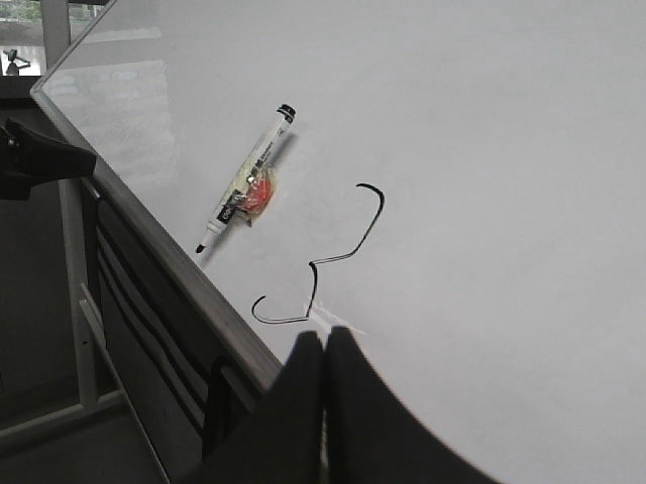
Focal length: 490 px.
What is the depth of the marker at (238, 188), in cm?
39.3
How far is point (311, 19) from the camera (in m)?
0.50
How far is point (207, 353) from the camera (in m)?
0.43
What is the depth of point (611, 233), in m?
0.27
